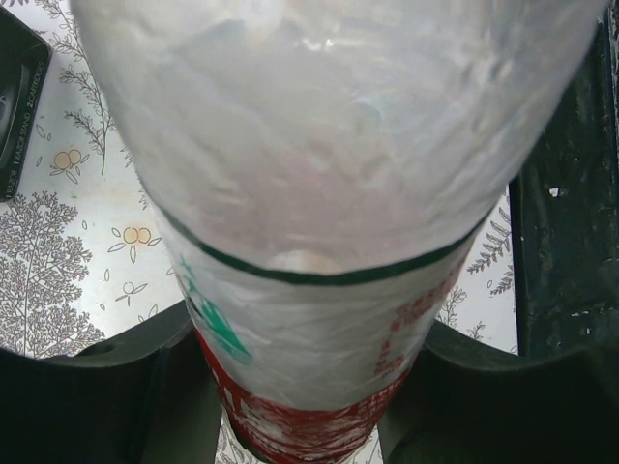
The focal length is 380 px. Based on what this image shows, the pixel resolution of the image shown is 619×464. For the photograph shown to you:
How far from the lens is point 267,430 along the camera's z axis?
0.271 ft

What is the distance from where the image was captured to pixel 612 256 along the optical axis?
0.766 feet

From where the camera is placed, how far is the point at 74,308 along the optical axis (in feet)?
0.74

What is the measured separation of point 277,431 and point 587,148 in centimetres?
25.9

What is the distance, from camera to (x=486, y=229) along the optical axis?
231mm

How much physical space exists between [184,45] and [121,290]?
0.689 ft

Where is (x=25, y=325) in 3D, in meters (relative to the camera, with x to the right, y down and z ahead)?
(-0.166, 0.054, 0.225)

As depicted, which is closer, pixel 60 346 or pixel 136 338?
pixel 136 338

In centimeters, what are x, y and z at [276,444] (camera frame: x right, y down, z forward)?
(-0.6, 4.8, 8.8)

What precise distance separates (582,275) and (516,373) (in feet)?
0.79

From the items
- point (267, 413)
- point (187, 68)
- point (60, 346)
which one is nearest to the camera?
point (187, 68)

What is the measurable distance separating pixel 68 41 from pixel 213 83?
24.2 centimetres

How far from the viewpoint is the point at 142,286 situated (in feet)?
0.74

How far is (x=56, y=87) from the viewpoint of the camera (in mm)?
226

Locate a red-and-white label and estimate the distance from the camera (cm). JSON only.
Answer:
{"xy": [318, 193], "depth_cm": 5.0}

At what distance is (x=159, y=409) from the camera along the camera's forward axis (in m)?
0.07

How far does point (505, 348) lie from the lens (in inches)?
9.05
